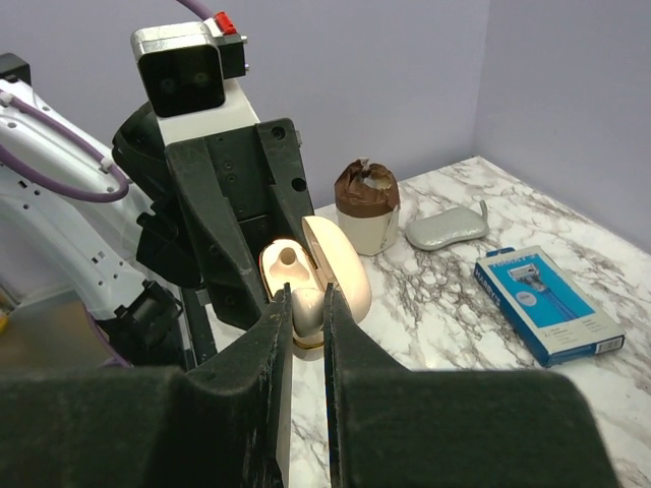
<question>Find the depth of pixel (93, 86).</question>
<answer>60.8cm</answer>
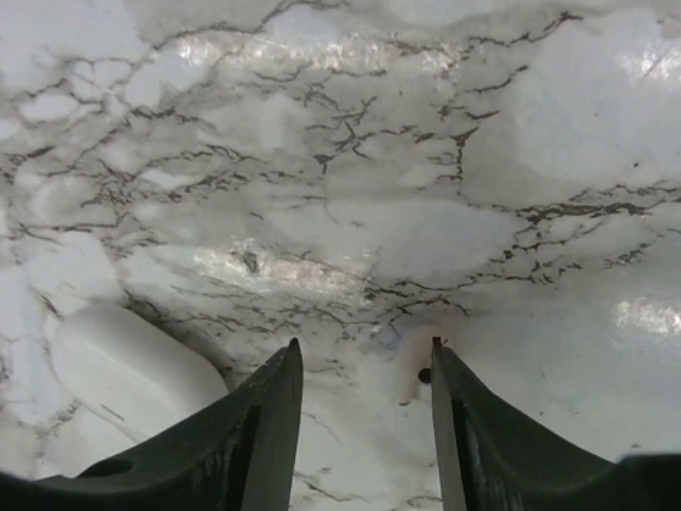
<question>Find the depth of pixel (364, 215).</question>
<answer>17.2cm</answer>
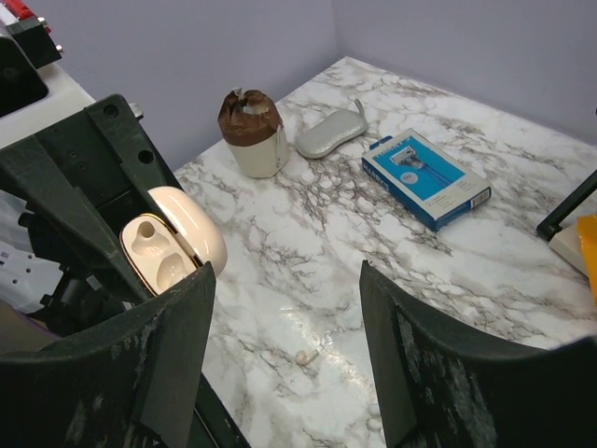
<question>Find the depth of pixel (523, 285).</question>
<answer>49.3cm</answer>
